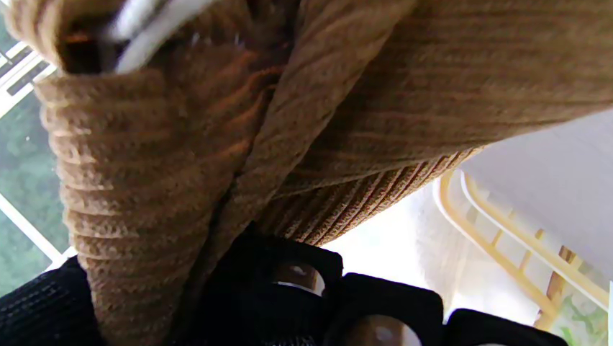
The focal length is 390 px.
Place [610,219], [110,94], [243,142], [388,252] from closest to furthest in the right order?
[110,94], [243,142], [610,219], [388,252]

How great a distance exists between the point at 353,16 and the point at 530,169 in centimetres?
38.2

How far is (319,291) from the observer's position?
99 mm

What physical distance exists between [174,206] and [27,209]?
19.97 inches

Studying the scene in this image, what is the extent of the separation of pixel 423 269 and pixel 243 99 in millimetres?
419

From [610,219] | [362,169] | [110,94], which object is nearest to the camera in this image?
[110,94]

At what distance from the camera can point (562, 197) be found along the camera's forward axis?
0.412 metres

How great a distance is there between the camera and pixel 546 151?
378 millimetres

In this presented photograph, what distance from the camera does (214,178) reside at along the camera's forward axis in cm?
9.0

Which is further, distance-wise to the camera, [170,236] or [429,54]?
[429,54]

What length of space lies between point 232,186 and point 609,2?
0.104m

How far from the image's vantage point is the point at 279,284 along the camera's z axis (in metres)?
0.098

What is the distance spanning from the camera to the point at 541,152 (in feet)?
1.260

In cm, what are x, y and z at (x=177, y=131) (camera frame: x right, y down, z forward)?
(-2.8, -0.9, 8.3)

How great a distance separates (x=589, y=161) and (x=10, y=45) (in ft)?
2.309

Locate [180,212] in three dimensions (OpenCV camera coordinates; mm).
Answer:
(-28, 9, 85)

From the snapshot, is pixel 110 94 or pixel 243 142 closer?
pixel 110 94

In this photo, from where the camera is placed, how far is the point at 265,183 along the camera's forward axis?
94mm

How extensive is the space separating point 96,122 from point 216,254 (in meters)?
0.043

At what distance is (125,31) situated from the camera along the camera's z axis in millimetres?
75

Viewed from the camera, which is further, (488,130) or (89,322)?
(488,130)

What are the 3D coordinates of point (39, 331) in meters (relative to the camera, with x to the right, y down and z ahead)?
(-0.059, 0.035, 0.075)

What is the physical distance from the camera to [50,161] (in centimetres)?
48.2
